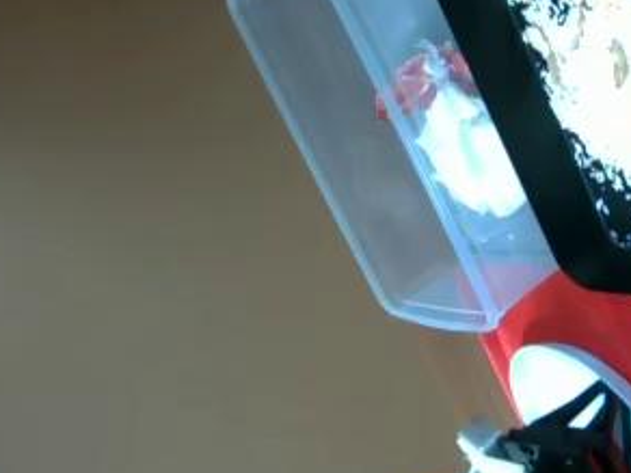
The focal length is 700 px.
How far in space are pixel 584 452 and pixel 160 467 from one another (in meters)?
0.499

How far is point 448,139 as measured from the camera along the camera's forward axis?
20.52 inches

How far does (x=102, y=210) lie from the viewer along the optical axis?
0.787 meters

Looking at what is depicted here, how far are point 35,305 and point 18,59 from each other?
0.272 metres

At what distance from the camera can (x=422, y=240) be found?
25.23 inches

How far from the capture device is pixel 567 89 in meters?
0.441

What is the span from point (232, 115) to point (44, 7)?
9.47 inches

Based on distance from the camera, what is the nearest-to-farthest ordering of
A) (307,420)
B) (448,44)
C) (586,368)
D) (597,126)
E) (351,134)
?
1. (597,126)
2. (448,44)
3. (586,368)
4. (351,134)
5. (307,420)

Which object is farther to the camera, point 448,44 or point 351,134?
point 351,134

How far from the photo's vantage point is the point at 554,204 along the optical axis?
0.478 metres

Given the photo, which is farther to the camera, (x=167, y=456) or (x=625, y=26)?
(x=167, y=456)

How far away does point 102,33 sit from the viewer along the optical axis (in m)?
0.795

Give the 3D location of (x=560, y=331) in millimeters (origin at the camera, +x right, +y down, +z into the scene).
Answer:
(206, 79, 589)

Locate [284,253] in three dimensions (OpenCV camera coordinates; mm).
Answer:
(-38, 21, 853)

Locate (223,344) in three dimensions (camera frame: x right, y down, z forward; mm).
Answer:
(-107, 126, 823)

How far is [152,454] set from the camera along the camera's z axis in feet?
2.597

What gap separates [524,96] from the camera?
466 millimetres

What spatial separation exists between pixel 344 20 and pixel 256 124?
15.28 inches

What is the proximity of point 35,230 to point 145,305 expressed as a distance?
0.146 m

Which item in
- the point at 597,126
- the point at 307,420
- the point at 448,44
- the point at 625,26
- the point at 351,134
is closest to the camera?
the point at 625,26

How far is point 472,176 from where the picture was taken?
52.8 centimetres

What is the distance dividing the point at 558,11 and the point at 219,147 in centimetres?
49.2

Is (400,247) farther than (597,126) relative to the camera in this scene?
Yes
